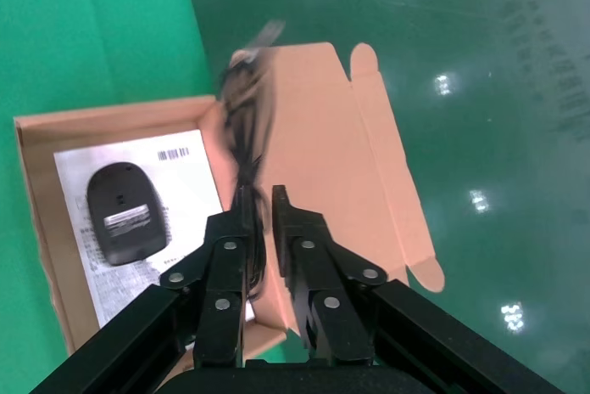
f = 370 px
The range from the camera to the mouse is thirteen inches.
Measured along its longest side, the mouse is about four inches.
